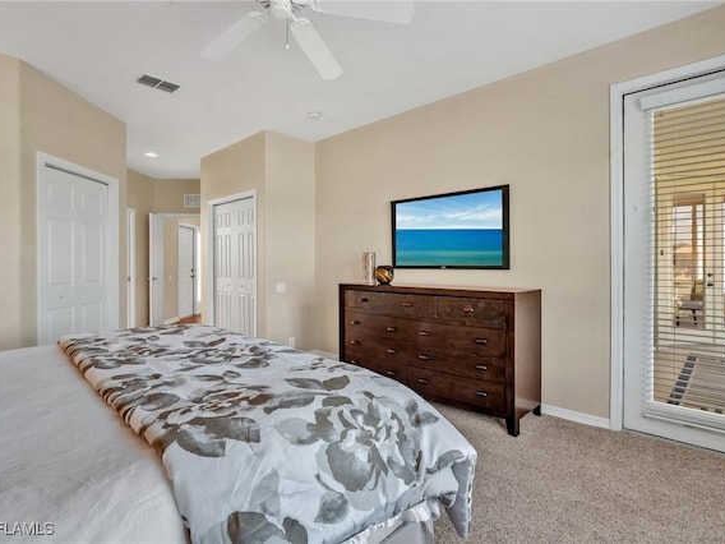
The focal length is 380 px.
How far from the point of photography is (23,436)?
987 millimetres

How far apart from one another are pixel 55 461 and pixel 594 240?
2.97m

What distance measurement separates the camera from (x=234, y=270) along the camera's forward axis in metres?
4.88

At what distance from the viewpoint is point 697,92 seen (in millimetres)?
2275

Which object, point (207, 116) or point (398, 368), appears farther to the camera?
point (207, 116)

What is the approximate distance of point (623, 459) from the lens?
2160mm

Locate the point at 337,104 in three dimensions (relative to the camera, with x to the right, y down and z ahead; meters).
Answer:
(-0.23, -1.58, 3.60)

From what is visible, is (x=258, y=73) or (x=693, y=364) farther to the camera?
(x=258, y=73)

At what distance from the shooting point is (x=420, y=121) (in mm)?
3623

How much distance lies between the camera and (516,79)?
3.00m

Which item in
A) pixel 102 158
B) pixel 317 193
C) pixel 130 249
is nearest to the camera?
pixel 102 158

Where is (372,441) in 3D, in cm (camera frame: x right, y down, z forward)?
(3, 49, 109)

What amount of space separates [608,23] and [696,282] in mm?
1714

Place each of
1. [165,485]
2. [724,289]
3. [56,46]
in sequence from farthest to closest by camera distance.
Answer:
[56,46] → [724,289] → [165,485]

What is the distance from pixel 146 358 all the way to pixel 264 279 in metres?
2.63

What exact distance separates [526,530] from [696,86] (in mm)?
2704

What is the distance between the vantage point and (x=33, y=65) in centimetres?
298

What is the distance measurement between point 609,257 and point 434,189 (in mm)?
1559

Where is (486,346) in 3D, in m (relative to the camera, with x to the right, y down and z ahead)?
(0.87, 0.52, 2.62)

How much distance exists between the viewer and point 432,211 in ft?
11.5

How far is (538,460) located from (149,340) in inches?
89.6

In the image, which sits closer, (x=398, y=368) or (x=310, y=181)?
(x=398, y=368)

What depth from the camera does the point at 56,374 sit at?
1.59 meters
